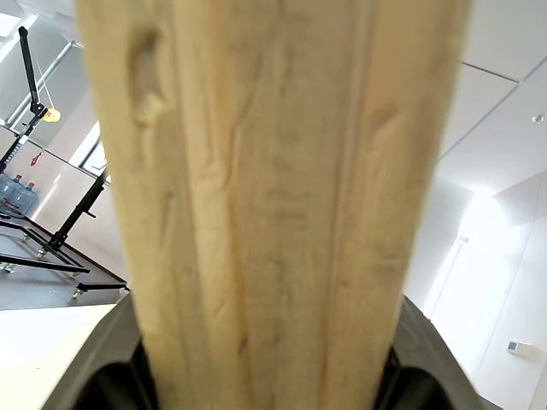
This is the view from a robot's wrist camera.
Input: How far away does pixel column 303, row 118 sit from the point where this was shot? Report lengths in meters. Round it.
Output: 0.04 meters
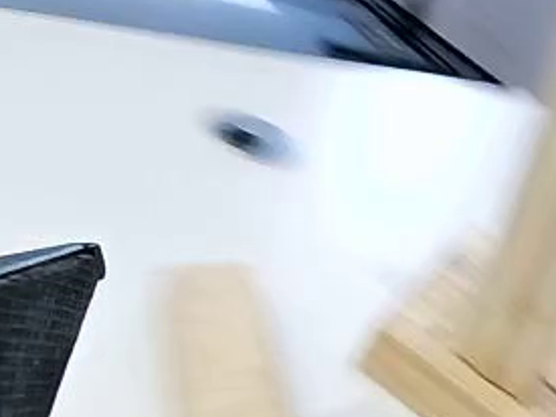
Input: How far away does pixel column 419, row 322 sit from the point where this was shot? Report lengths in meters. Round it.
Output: 0.25 meters
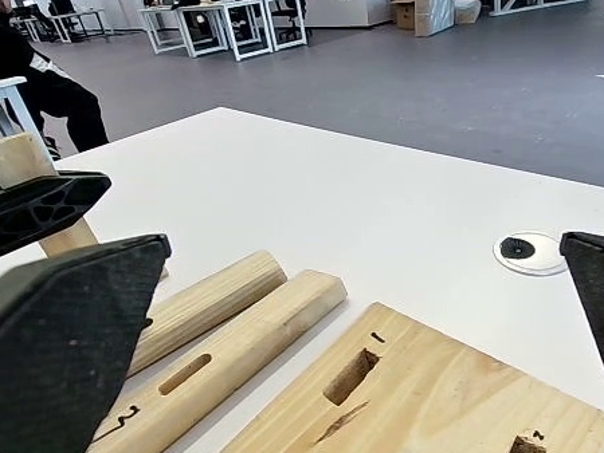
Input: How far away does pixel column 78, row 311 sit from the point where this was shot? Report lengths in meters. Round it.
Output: 0.07 meters
